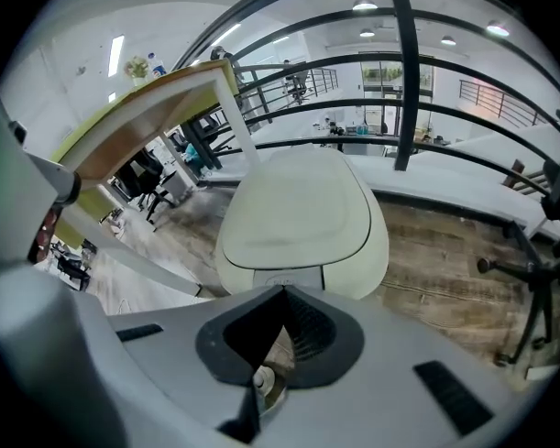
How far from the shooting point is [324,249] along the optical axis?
134mm

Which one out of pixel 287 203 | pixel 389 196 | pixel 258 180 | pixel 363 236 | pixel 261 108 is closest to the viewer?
pixel 363 236

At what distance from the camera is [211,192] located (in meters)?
1.194

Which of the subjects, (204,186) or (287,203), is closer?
(287,203)

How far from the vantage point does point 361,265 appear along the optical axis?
0.109 meters

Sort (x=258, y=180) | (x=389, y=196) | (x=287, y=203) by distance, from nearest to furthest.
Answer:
1. (x=287, y=203)
2. (x=258, y=180)
3. (x=389, y=196)

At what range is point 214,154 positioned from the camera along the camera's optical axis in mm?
1119

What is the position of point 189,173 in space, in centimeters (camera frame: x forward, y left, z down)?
(134.5, 102.1, -55.7)

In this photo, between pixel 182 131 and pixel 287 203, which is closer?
pixel 287 203

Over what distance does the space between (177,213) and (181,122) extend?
0.834 metres

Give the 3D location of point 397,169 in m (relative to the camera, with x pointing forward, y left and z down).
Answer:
(0.525, -0.572, -0.260)

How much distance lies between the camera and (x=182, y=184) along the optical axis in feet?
4.449

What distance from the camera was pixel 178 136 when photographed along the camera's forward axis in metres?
1.260

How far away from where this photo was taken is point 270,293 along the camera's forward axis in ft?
0.310

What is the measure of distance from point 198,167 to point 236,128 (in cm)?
97.7

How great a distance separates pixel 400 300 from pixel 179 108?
1506 mm

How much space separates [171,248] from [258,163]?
885 mm

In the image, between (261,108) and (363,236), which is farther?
(261,108)

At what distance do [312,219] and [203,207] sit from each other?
1.167 meters

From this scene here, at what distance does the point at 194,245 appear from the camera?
2.689ft

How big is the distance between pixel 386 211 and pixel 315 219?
59.2cm

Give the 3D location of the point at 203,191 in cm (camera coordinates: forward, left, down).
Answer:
(127.7, 77.7, -31.8)

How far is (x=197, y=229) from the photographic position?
3.015 feet
